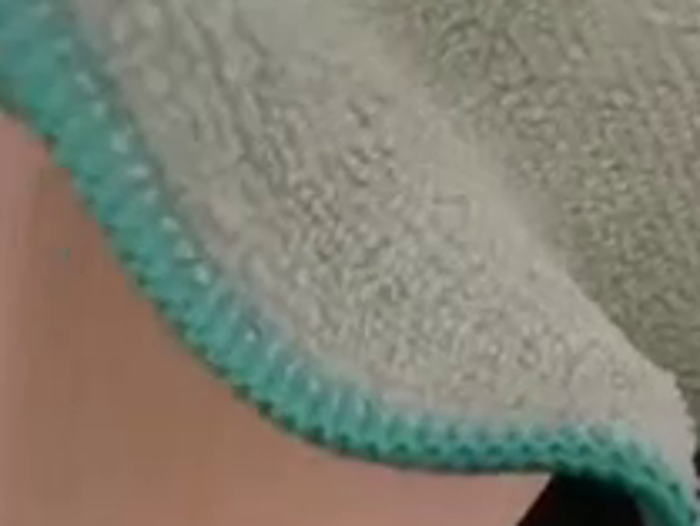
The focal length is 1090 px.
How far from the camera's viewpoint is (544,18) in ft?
0.35

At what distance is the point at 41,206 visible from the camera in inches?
6.05

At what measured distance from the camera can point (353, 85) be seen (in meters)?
0.10

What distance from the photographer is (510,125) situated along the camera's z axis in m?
0.11

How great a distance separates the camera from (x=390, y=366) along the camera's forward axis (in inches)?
3.78

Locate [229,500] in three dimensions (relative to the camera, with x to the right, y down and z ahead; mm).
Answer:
(-16, 34, 157)

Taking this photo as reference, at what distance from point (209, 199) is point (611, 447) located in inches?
1.61

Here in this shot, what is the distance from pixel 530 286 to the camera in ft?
0.33

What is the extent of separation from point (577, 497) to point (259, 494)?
81 mm

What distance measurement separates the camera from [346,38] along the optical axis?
0.10 meters

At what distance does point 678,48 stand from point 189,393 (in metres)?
0.08

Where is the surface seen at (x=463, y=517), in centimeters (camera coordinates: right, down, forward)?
(1.7, 3.8, 16.0)

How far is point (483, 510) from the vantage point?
160mm

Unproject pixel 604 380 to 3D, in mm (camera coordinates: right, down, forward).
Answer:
(22, 10, 92)

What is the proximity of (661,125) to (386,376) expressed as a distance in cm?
3.9

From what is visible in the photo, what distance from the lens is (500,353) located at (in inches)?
3.74
